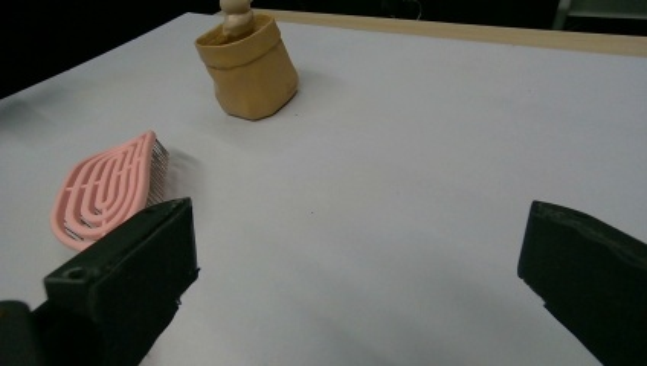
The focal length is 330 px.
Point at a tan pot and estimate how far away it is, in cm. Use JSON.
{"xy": [251, 67], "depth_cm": 28.8}
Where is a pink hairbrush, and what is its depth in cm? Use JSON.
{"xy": [113, 186], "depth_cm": 23.4}
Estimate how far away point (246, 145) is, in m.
0.298
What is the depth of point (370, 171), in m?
0.247
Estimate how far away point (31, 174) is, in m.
0.330
